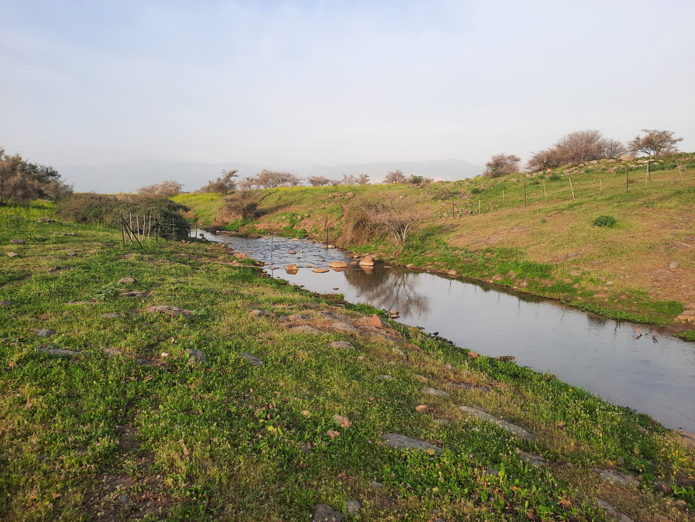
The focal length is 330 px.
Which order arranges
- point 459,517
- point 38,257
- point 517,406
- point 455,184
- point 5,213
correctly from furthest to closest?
point 455,184, point 5,213, point 38,257, point 517,406, point 459,517

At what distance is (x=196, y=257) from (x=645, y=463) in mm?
24976

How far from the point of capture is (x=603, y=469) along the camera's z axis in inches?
219

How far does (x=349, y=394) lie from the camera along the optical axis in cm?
728

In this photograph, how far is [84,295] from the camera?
11531 millimetres

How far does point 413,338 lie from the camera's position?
1259cm

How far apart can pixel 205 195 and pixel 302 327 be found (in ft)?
240

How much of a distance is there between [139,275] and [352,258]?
19719mm

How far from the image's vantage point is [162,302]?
1191 cm

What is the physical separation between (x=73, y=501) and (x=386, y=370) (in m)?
6.62

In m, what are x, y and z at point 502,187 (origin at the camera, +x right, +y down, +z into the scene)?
(19.54, -9.26, 41.66)

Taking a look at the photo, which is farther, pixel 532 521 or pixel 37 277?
pixel 37 277

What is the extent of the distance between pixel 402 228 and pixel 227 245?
66.5 ft

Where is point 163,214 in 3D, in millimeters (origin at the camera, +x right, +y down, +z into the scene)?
(-19865, -5056, 35781)

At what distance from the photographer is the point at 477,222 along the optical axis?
32.3 meters

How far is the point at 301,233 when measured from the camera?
47281 mm

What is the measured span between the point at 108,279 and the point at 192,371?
977 centimetres

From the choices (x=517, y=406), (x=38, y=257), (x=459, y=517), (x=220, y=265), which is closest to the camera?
(x=459, y=517)

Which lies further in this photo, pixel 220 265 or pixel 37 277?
pixel 220 265

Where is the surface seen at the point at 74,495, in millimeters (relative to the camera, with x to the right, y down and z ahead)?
(-3222, 2771, 3910)

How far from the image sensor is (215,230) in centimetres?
5319

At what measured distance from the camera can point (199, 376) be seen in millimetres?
7180

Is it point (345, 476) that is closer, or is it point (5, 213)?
point (345, 476)
